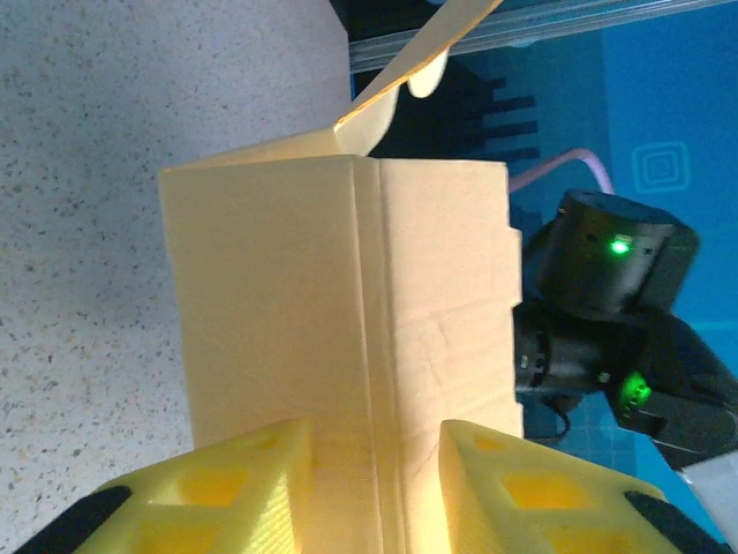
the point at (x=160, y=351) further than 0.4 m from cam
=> No
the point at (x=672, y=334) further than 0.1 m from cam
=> Yes
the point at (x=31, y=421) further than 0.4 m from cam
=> No
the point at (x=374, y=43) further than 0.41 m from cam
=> Yes
